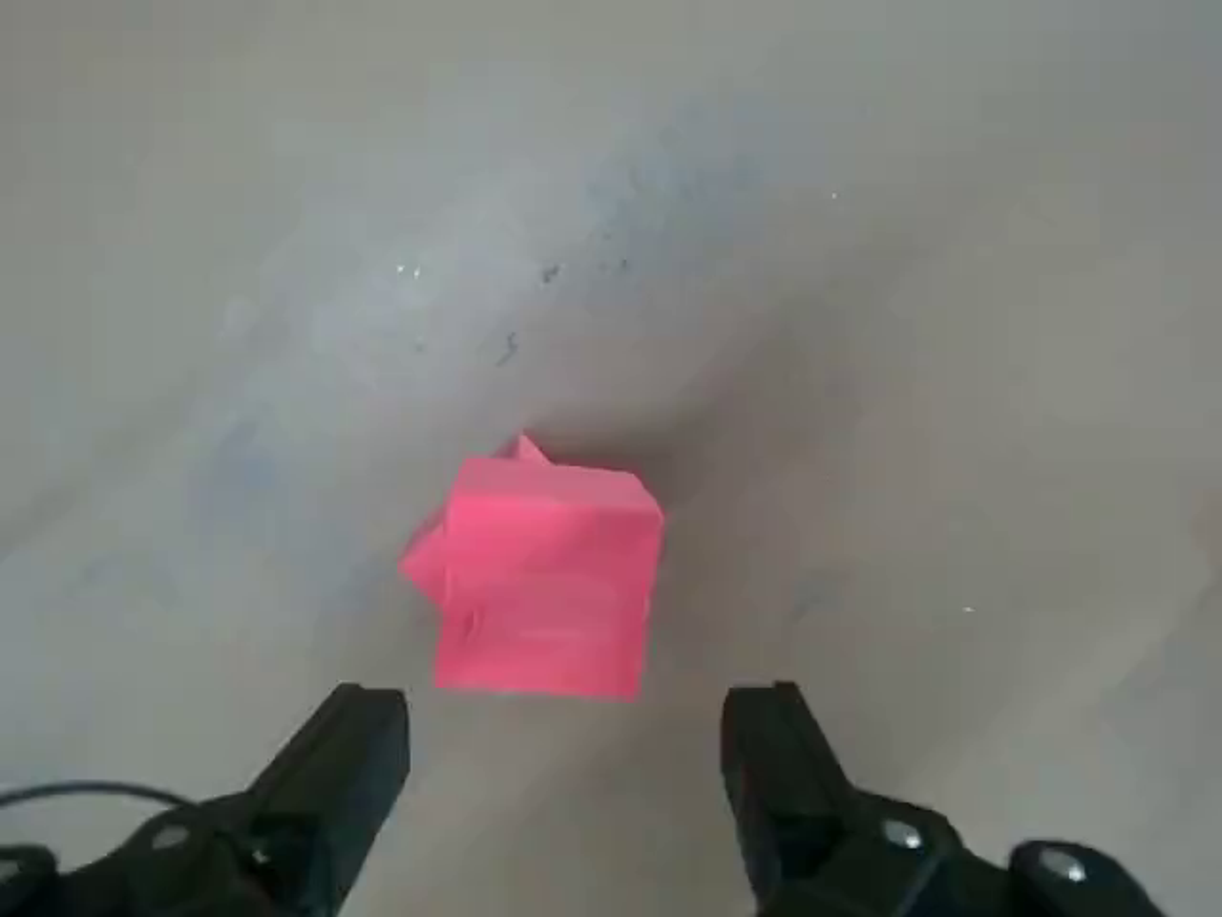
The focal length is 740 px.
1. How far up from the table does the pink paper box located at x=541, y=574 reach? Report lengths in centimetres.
12.0 centimeters.
